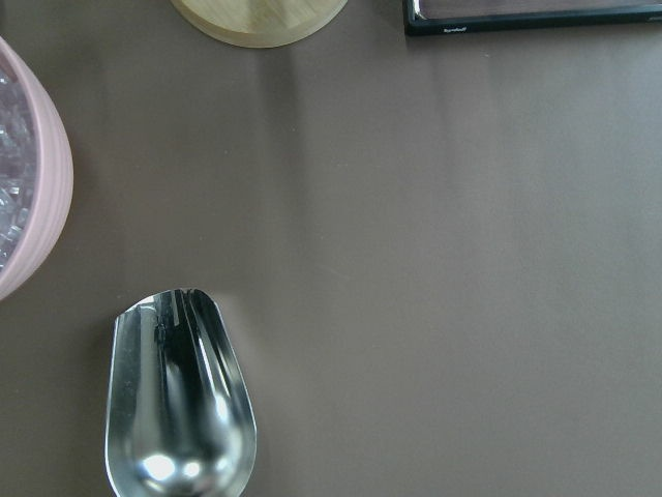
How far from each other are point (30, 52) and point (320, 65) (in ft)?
0.68

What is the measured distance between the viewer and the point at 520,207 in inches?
13.34

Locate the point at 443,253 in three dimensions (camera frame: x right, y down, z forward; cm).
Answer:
(7.9, 0.4, 33.9)

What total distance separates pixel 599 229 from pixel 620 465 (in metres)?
0.17

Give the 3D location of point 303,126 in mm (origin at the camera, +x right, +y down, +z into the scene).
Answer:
(-20, -85, 339)

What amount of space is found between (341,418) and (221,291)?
0.12m

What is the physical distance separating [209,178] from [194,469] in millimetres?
194

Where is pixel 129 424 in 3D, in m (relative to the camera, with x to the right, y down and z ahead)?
(-0.130, 0.113, 0.306)

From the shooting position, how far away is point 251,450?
0.31m

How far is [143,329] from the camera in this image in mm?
319

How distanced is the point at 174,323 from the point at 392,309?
0.15 meters

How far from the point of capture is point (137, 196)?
33.8 centimetres

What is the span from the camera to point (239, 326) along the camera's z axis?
33.9cm

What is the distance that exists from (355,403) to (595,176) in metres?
0.23

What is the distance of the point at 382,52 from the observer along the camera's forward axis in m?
0.34

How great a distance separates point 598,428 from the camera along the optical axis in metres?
0.34

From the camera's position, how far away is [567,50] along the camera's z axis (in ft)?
1.11

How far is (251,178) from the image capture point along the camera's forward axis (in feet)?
1.11
